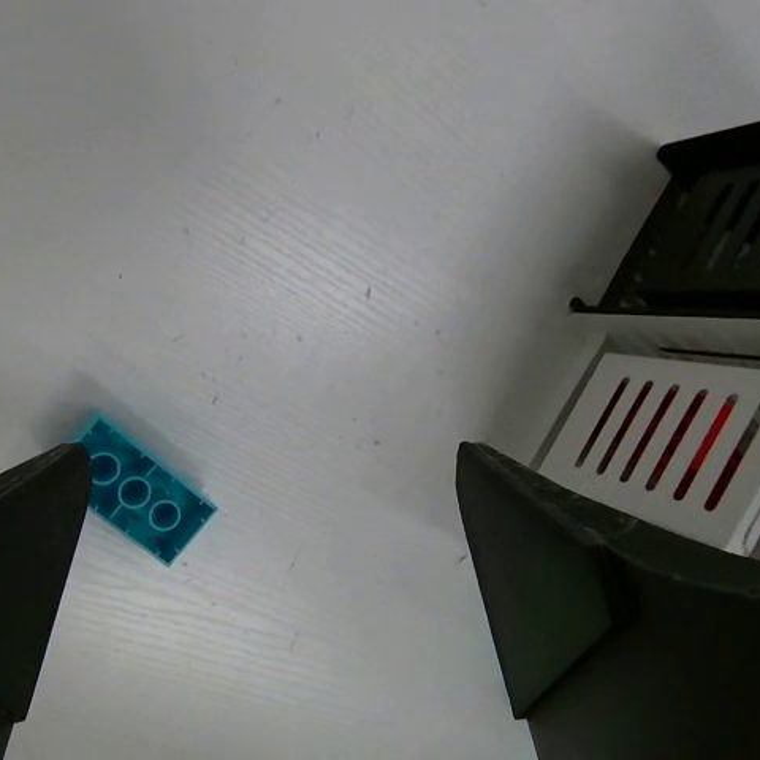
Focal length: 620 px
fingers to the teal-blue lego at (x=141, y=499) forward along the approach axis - 4 centimetres
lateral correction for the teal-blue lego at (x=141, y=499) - left: 5 centimetres
